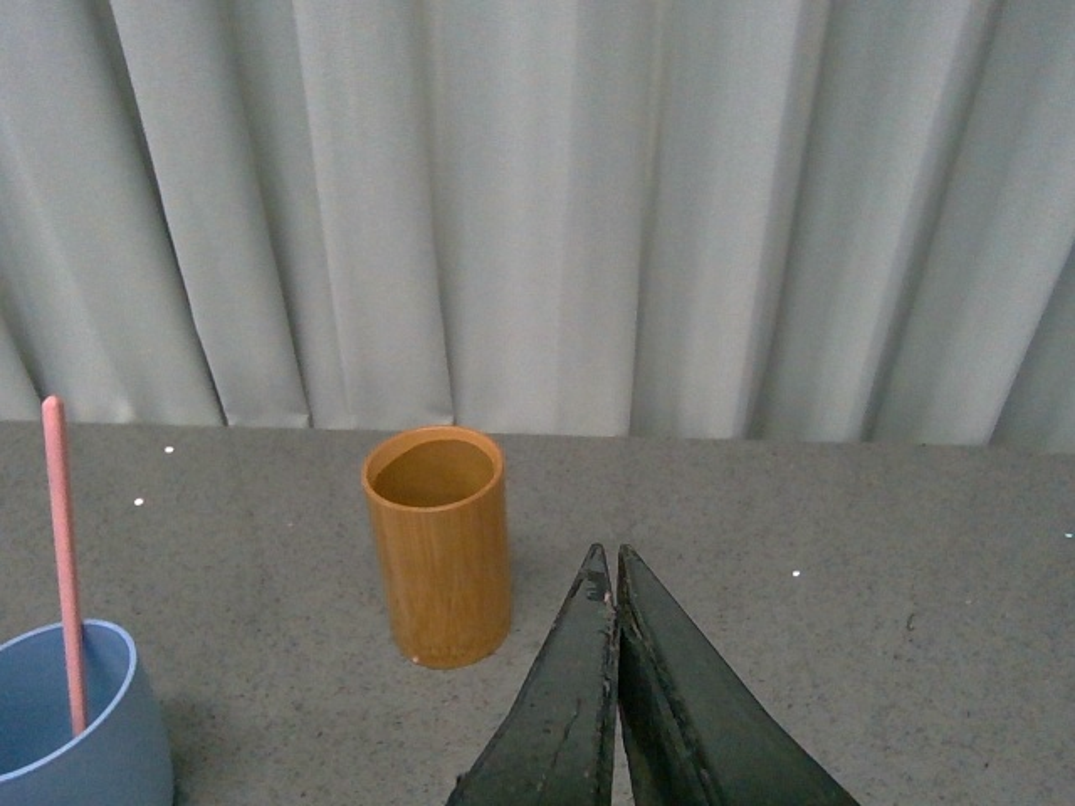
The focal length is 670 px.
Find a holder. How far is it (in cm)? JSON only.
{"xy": [440, 544], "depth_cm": 36.0}
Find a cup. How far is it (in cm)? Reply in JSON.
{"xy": [78, 739], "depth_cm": 25.8}
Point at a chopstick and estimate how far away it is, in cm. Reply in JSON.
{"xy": [62, 563], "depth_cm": 27.0}
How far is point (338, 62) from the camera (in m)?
0.47
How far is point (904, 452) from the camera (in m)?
0.63
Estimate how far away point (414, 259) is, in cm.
55.9
